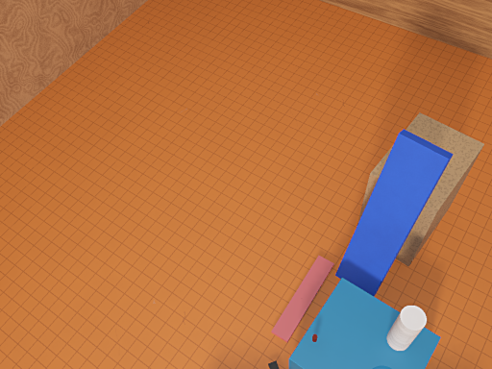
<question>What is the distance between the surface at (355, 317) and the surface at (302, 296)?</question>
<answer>~2.6 in</answer>
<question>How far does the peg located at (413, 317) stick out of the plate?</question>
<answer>~2.3 in</answer>
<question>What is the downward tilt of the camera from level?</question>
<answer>~57 deg</answer>
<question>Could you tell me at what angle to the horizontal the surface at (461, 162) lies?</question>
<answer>~0 deg</answer>
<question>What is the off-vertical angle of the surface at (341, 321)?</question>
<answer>~90 deg</answer>
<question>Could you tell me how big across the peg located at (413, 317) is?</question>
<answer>~0.8 in</answer>
